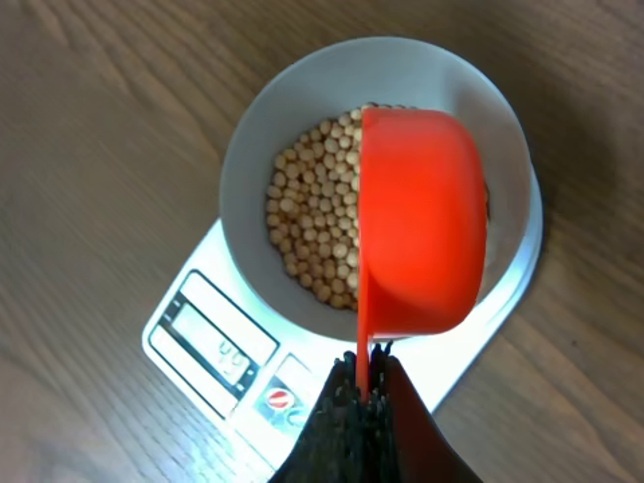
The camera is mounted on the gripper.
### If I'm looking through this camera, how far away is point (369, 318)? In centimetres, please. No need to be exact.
I'd estimate 9 cm.

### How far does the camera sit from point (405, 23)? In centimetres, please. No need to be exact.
Roughly 26 cm from the viewpoint.

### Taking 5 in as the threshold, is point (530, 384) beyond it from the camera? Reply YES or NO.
YES

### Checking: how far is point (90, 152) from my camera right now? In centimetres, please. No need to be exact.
Roughly 31 cm.

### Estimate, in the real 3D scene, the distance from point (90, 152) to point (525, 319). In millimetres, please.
297 mm

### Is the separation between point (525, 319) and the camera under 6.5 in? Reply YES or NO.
NO

